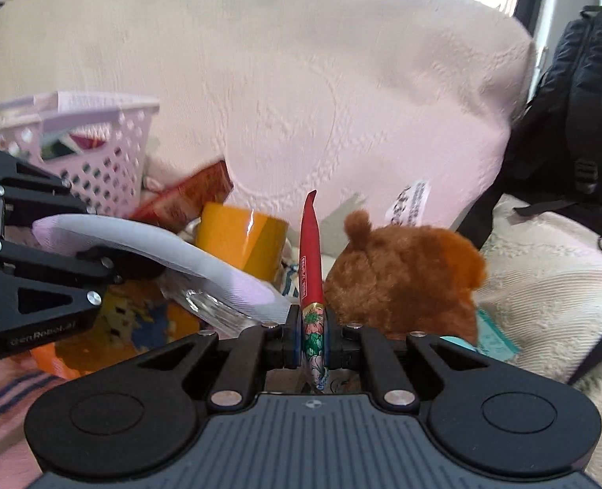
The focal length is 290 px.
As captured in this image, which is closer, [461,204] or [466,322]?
[466,322]

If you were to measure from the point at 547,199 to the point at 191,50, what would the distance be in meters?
0.53

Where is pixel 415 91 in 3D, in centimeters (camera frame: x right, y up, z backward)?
(13.6, 18.5, -30.2)

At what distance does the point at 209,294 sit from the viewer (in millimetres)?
163

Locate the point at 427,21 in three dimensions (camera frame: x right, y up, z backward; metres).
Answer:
(0.160, 0.289, -0.274)

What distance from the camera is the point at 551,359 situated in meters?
0.13

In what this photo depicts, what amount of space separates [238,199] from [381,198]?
17.6 cm

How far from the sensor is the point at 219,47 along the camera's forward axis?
331 millimetres

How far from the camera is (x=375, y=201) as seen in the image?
0.33m

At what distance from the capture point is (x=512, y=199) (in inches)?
12.90

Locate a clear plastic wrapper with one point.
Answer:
(211, 305)

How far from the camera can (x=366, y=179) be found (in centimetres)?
32.6

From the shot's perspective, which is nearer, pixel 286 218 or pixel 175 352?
pixel 175 352

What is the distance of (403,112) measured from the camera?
30.9cm

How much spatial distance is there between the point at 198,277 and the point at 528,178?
425mm

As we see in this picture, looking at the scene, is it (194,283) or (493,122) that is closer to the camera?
(194,283)

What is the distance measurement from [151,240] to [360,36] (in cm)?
34.2

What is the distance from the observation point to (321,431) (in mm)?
47
